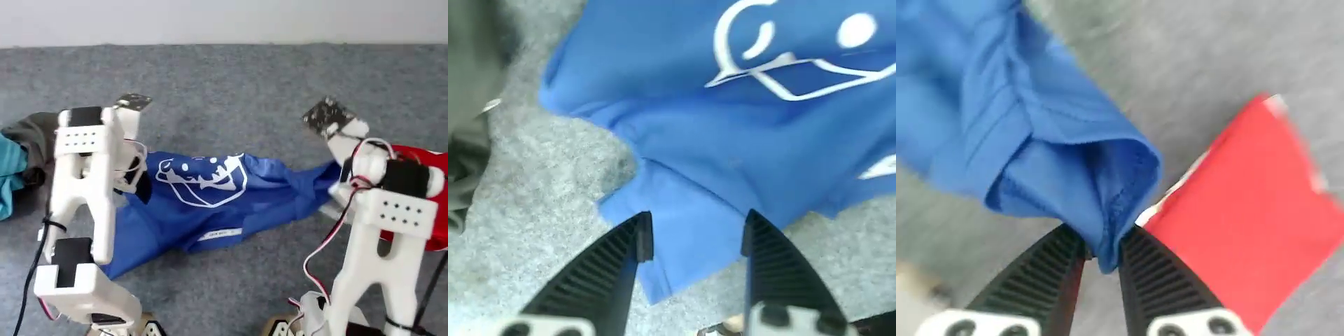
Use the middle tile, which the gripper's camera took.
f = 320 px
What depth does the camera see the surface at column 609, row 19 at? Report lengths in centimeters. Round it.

roughly 14 centimeters

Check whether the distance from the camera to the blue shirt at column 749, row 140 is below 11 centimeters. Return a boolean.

false

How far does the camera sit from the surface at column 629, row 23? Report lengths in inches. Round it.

roughly 6 inches

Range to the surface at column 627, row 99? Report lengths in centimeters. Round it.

roughly 16 centimeters

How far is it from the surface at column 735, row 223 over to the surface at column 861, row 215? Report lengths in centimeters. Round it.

roughly 8 centimeters

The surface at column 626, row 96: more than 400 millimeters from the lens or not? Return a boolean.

false

